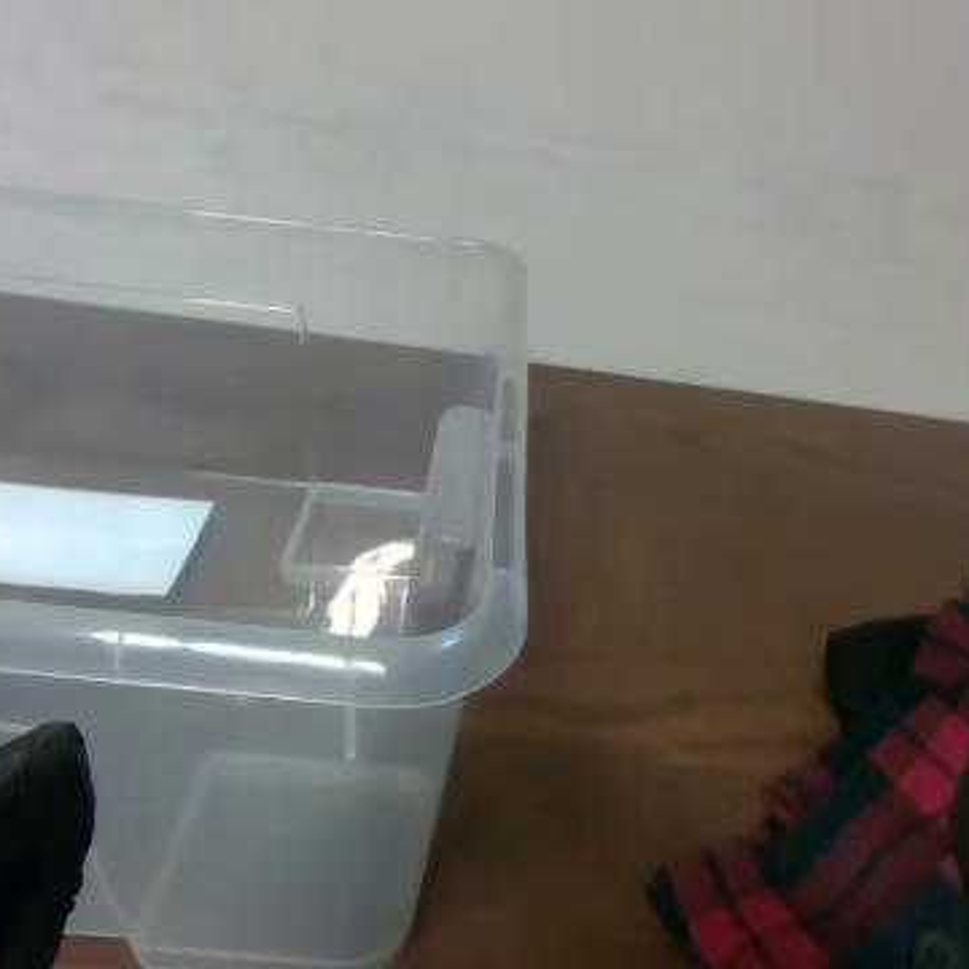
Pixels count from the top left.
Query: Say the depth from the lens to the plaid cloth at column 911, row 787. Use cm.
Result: roughly 25.5 cm
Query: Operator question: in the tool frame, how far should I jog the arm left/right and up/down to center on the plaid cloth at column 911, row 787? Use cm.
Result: right by 11.4 cm, down by 11.6 cm
